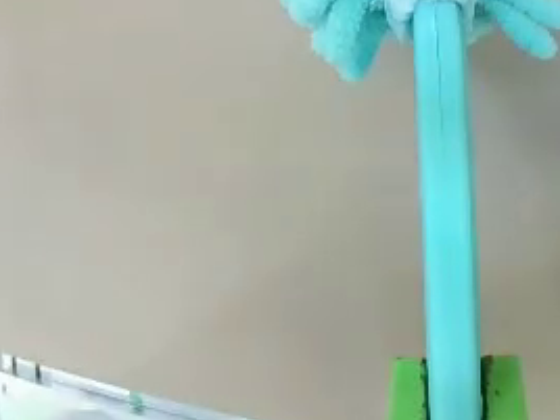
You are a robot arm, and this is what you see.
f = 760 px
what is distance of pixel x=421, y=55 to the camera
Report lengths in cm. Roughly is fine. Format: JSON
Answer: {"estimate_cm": 13}
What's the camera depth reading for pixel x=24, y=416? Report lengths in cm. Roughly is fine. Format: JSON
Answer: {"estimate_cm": 63}
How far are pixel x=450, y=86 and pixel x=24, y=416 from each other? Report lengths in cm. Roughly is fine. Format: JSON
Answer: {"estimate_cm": 60}
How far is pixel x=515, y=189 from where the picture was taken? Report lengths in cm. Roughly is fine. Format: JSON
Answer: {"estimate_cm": 31}
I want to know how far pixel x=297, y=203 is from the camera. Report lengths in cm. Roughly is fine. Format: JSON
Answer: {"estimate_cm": 35}
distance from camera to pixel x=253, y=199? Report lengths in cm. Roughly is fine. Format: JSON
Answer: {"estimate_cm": 36}
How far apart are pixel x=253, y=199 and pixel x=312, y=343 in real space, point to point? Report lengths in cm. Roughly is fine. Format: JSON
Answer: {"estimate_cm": 7}
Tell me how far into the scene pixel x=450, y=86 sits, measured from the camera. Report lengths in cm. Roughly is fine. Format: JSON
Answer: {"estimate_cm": 13}
